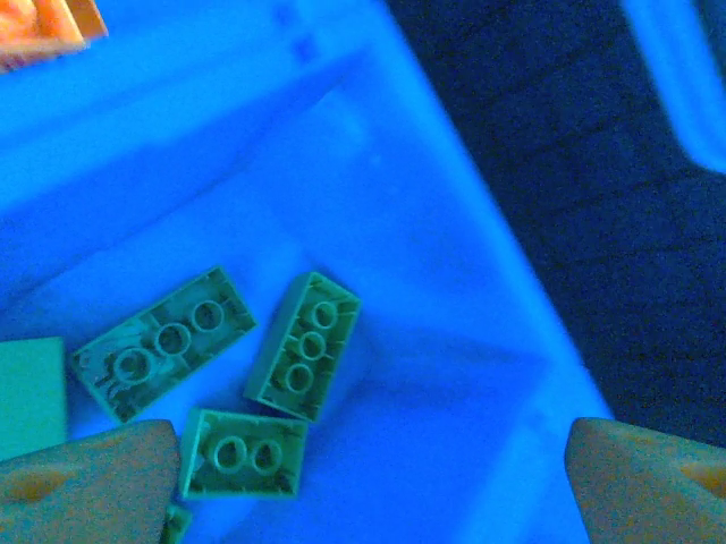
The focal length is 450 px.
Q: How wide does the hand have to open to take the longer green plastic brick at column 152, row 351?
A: 0.031 m
